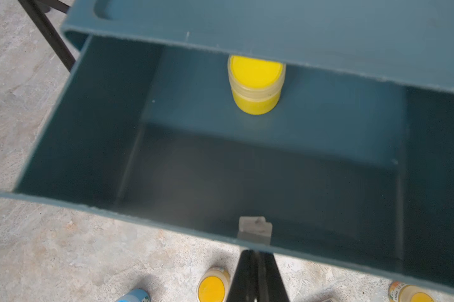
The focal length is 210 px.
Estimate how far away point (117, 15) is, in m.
0.099
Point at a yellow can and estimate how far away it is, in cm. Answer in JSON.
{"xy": [256, 84], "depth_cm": 12.3}
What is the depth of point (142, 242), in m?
0.271
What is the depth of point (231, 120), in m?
0.150
